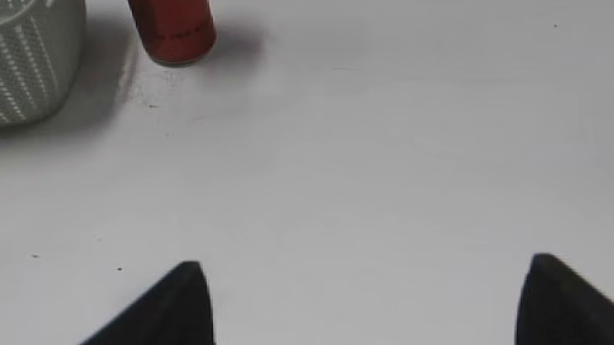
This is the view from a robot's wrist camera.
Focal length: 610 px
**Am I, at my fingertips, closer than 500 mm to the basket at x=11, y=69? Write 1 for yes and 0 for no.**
1

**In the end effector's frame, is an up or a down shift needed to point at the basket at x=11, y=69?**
down

